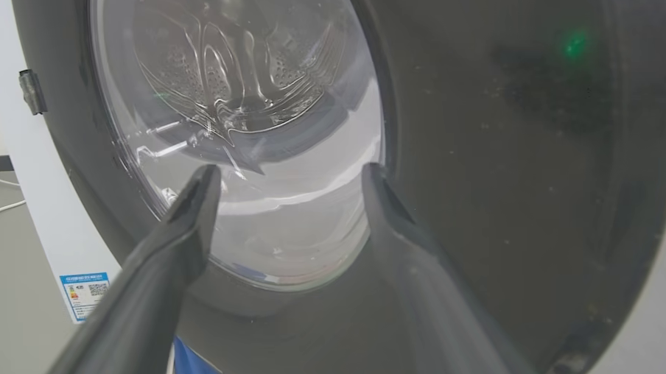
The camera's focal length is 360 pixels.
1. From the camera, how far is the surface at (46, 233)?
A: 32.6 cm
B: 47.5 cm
B
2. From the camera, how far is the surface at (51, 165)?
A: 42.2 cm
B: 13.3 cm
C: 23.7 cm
A
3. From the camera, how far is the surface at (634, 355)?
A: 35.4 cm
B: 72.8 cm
B
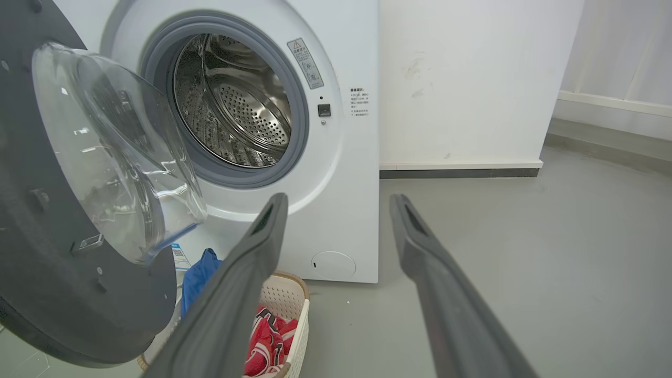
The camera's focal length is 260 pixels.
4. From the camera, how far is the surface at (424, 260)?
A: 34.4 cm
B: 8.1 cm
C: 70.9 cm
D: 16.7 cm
B
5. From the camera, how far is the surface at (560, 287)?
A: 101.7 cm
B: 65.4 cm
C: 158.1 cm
B
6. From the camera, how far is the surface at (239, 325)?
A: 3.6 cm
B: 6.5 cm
B
